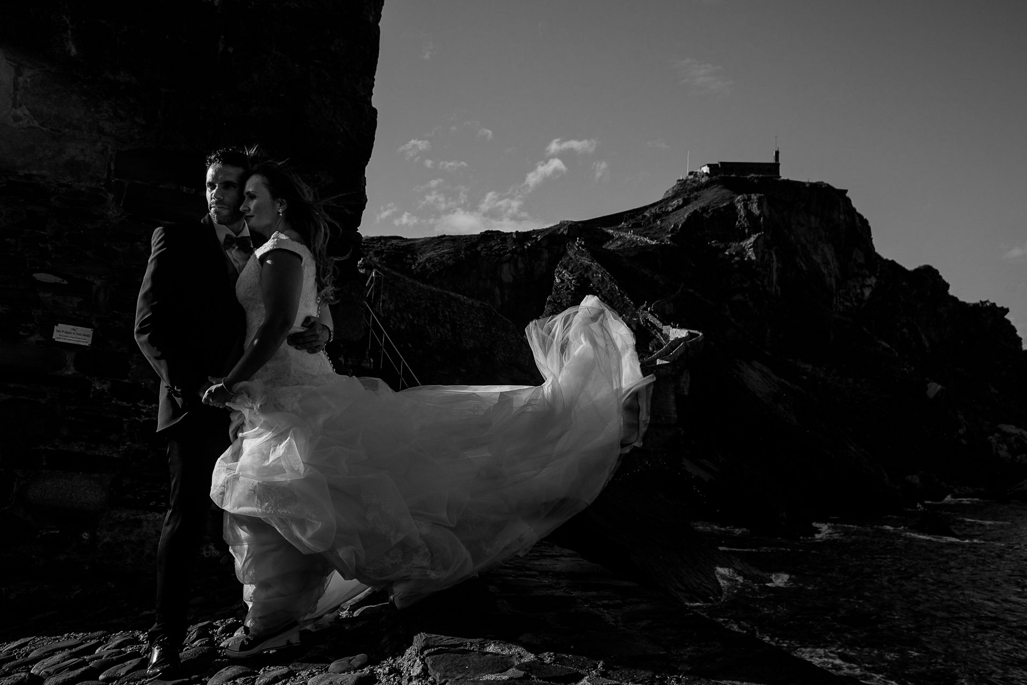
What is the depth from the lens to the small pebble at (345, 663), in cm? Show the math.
Opposite edges: (327, 669), (368, 660)
Actual size across the line of sight ~ 14.5 cm
Size in the image = sqrt((368 - 327)**2 + (669 - 660)**2) = 42 px
Focal length ~ 680 px
Distance = focal length * actual size / size in the image = 680 * 14.5 / 42 = 234.8 cm
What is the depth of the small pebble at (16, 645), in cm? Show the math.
Opposite edges: (0, 652), (36, 637)
Actual size across the line of sight ~ 17.0 cm
Size in the image = sqrt((36 - 0)**2 + (652 - 637)**2) = 39 px
Distance = focal length * actual size / size in the image = 680 * 17.0 / 39 = 296.4 cm
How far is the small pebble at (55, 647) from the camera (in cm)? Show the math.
Opposite edges: (29, 654), (80, 640)
Actual size across the line of sight ~ 22.5 cm
Size in the image = sqrt((80 - 29)**2 + (654 - 640)**2) = 53 px
Distance = focal length * actual size / size in the image = 680 * 22.5 / 53 = 288.7 cm
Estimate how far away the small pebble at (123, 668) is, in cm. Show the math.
Opposite edges: (99, 679), (147, 659)
Actual size across the line of sight ~ 19.5 cm
Size in the image = sqrt((147 - 99)**2 + (679 - 659)**2) = 52 px
Distance = focal length * actual size / size in the image = 680 * 19.5 / 52 = 255.0 cm
